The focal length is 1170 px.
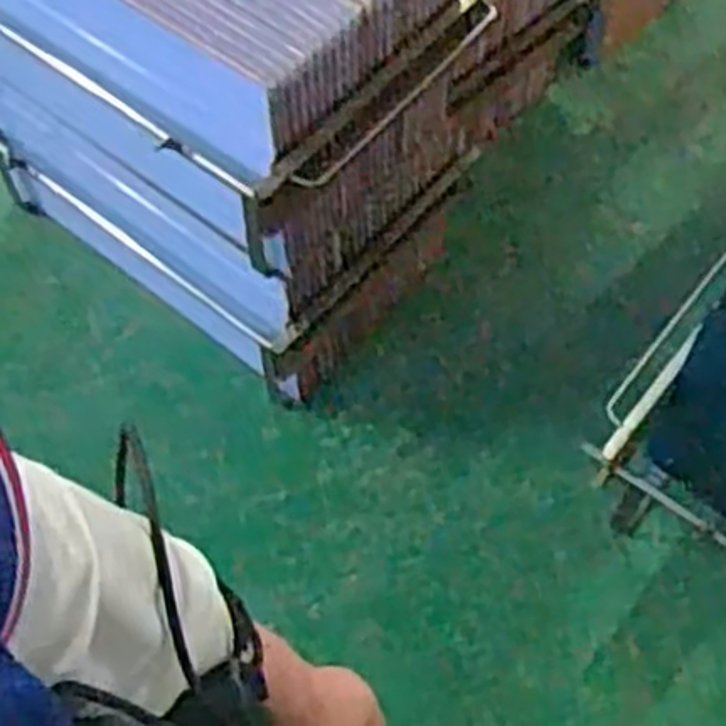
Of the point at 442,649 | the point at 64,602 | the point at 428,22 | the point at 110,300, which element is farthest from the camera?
the point at 110,300

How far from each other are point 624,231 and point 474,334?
318 millimetres

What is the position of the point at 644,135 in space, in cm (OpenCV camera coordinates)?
(49.7, -40.1, 201.8)

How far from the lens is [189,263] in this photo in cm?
169.6

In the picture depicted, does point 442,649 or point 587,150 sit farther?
point 587,150

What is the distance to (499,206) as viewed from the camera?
190.8 cm

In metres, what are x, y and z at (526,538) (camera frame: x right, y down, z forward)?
(0.226, 0.240, 1.620)

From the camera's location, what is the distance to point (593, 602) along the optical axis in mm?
1579

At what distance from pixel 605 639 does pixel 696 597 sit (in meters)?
0.136

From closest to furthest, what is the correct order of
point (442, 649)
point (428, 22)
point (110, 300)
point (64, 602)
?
point (64, 602) → point (428, 22) → point (442, 649) → point (110, 300)

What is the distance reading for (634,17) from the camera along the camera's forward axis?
1.987m

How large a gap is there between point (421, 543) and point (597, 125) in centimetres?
81.6

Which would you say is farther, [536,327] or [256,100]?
[536,327]

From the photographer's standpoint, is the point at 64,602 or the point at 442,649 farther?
the point at 442,649

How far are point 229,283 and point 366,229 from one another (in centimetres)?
27.9

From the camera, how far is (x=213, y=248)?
165.8 cm

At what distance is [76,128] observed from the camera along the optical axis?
1.626m

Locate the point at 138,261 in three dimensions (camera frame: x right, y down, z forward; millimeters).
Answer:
(-335, -153, 1778)

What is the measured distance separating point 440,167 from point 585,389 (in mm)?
403

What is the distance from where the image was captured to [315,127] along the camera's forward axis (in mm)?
1224

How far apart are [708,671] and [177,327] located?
0.896m

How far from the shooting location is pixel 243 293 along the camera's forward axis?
1705 mm

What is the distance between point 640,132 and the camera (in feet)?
6.637
